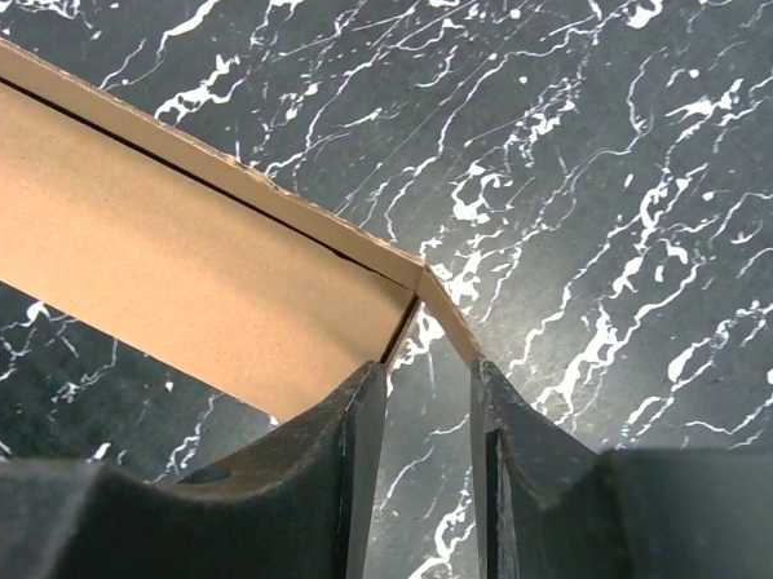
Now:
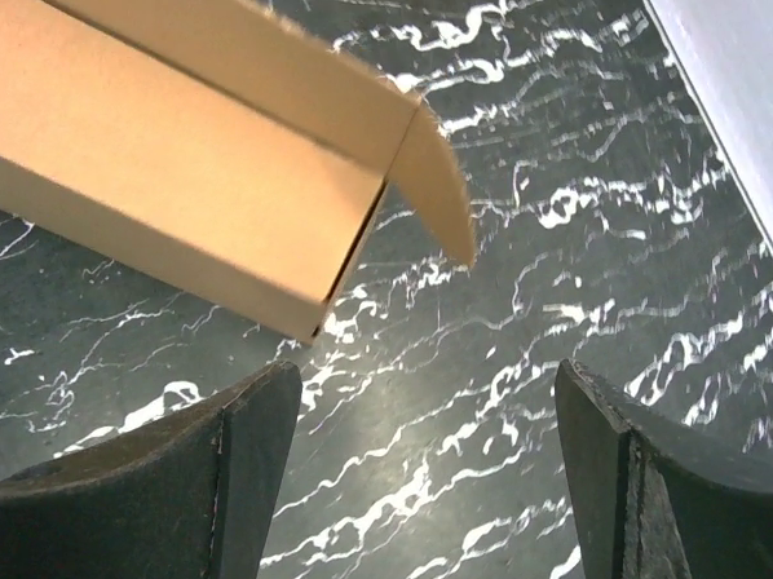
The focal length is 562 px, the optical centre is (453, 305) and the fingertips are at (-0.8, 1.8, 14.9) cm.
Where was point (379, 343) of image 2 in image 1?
[514, 211]
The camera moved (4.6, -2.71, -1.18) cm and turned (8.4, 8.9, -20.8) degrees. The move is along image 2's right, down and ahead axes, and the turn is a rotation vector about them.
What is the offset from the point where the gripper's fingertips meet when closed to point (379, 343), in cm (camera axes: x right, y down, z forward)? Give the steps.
Same point in image 1: (514, 211)
Lens distortion: small
Corrected for the turn = (514, 211) rotated by (-8.4, -8.9, 20.8) degrees = (442, 305)
Disparity in x = 442 − 379 = 63 px
Pixels from centre = 442 − 453 = -11 px
Depth = (focal length × move right − pixels from centre × move ahead) ÷ disparity = (562 × 4.6 − (-11) × (-1.18)) ÷ 63 = (2585.2 − 12.98) ÷ 63 = 2572.22 ÷ 63 = 40.8 cm
Right of the camera = (x − centre x) × depth ÷ focal length = (379 − 453) × 40.8 ÷ 562 = -5.4 cm
Down from the camera = (y − centre y) × depth ÷ focal length = (343 − 305) × 40.8 ÷ 562 = 2.8 cm
From the fingertips = (right, down, depth) − fingertips = (-5.4, 2.8, 40.8) − (-0.8, 1.8, 14.9) = (-4.6, 1.0, 25.9) cm
Between the fingers? no
